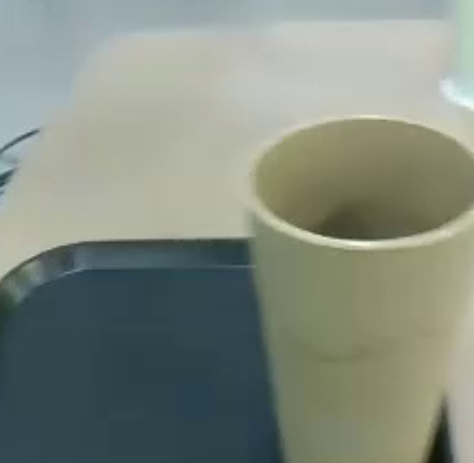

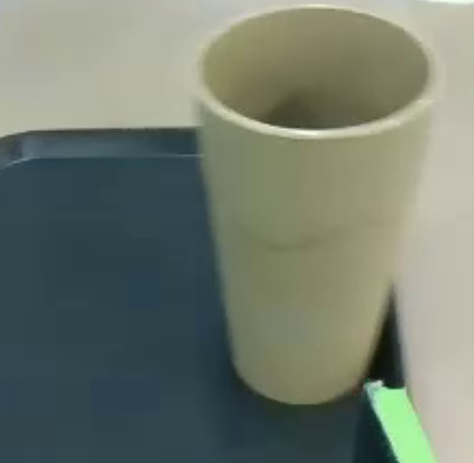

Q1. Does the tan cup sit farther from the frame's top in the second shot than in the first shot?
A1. no

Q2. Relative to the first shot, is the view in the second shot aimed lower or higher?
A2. lower

